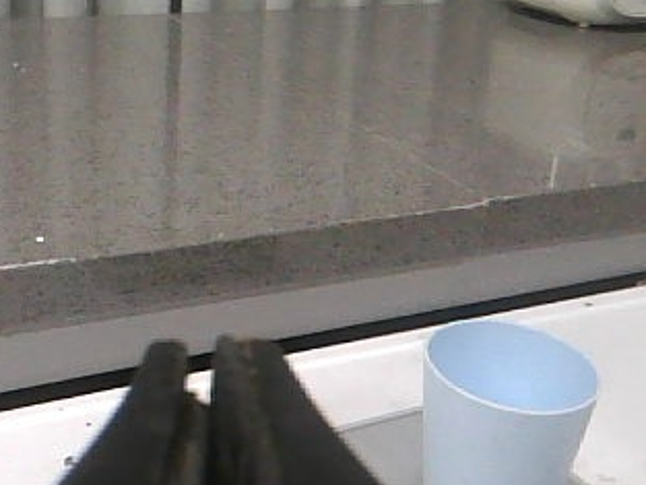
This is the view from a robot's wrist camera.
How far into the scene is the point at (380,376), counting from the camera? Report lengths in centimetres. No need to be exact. 67 cm
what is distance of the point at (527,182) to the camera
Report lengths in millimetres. 760 mm
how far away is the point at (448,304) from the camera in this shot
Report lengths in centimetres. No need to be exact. 76 cm
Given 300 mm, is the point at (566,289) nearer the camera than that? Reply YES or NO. NO
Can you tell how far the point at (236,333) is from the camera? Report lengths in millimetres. 672 mm
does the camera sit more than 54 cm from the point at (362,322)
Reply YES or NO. YES
